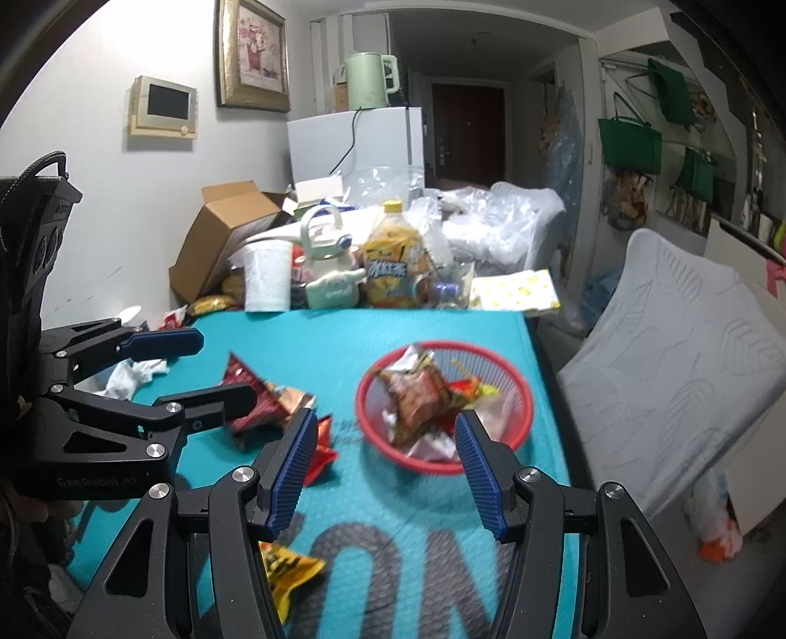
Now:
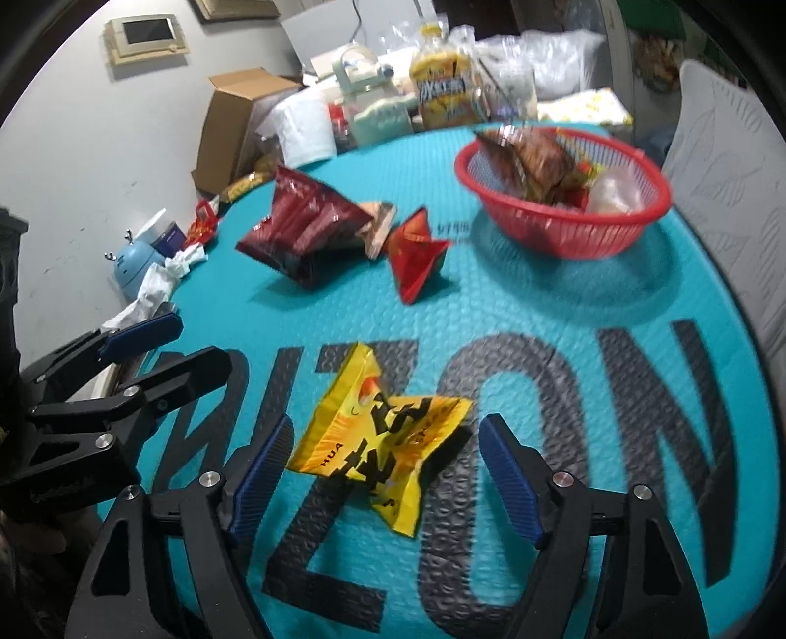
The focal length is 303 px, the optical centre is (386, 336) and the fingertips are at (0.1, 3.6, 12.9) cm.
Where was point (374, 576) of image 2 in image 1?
out of view
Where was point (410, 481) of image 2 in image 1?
[284, 597]
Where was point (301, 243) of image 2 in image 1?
[238, 423]
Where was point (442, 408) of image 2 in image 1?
[307, 564]
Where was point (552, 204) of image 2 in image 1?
[419, 437]
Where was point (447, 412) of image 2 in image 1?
[310, 566]
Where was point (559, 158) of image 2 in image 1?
[435, 400]
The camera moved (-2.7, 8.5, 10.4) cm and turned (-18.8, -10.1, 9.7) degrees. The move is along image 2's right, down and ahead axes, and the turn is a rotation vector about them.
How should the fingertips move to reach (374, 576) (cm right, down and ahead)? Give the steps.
In image 1: out of view, so can't triangulate
Estimated depth ≈ 11.5 cm
Right of the camera ≈ -0.6 cm
Down from the camera ≈ 11.9 cm
Offset = (right, down, depth) - fingertips = (-0.6, 11.9, 11.5) - (0.1, 3.6, 12.9) = (-0.7, 8.3, -1.4) cm
Between the fingers? no
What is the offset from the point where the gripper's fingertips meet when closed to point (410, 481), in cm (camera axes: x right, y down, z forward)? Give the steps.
In image 1: (284, 597)
Lens distortion: too large to triangulate
Estimated depth ≈ 12.8 cm
Right of the camera ≈ 1.1 cm
Down from the camera ≈ 6.7 cm
Offset = (right, down, depth) - fingertips = (1.1, 6.7, 12.8) - (0.1, 3.6, 12.9) = (1.0, 3.1, -0.1) cm
Between the fingers? no
